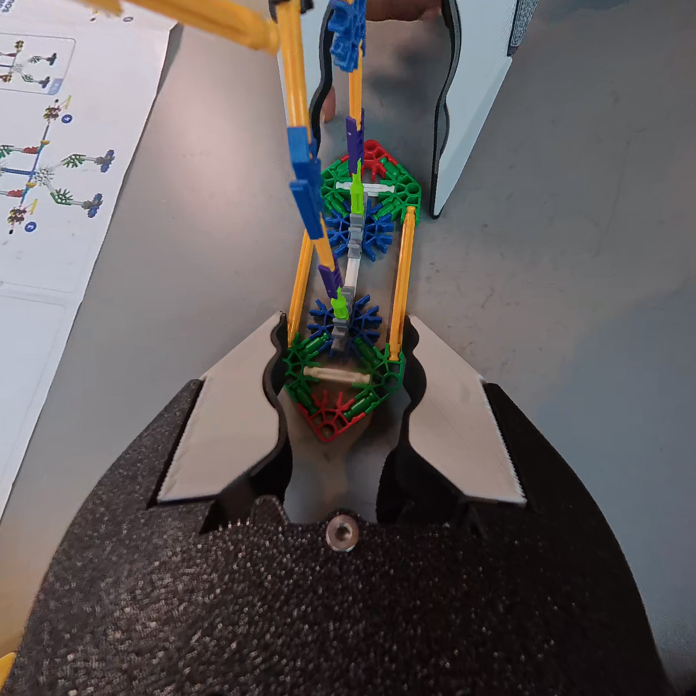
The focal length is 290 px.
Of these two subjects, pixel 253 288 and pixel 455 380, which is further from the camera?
pixel 253 288

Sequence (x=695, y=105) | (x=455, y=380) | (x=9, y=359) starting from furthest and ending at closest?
(x=695, y=105) > (x=9, y=359) > (x=455, y=380)

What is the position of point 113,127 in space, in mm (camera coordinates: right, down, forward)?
(-149, -140, 185)

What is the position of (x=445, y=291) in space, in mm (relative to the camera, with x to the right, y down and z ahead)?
(53, -31, 158)

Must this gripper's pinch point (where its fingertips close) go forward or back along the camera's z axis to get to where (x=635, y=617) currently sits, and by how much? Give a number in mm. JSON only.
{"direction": "back", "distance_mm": 107}

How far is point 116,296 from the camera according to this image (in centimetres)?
16.2

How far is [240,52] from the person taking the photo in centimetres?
19.5

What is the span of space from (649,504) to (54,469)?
282 millimetres

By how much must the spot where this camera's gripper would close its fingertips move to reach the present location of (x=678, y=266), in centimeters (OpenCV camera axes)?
(17.8, -2.9, 0.5)

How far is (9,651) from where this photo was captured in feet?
0.418

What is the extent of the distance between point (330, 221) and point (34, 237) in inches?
6.79

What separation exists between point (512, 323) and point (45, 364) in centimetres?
24.7

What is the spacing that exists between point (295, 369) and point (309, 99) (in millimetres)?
125

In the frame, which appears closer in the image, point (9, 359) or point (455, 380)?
point (455, 380)

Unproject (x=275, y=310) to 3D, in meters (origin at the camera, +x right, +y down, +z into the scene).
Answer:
(-0.039, -0.021, 0.159)

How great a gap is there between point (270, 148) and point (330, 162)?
39 millimetres

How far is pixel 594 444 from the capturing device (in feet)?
0.459

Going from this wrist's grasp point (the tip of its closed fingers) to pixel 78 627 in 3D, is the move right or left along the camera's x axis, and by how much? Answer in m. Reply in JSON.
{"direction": "left", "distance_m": 0.041}

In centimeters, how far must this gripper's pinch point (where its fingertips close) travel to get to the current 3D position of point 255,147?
12.6

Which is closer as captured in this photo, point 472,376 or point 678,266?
point 472,376

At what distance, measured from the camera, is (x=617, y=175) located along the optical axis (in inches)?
6.67

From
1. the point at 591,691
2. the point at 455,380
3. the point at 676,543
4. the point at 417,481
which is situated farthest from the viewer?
the point at 676,543

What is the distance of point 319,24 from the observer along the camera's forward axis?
4.69 inches

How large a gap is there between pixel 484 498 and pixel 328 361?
0.329 feet

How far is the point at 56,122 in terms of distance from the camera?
186 mm

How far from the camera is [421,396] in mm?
94

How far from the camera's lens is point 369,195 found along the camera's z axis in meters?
0.165
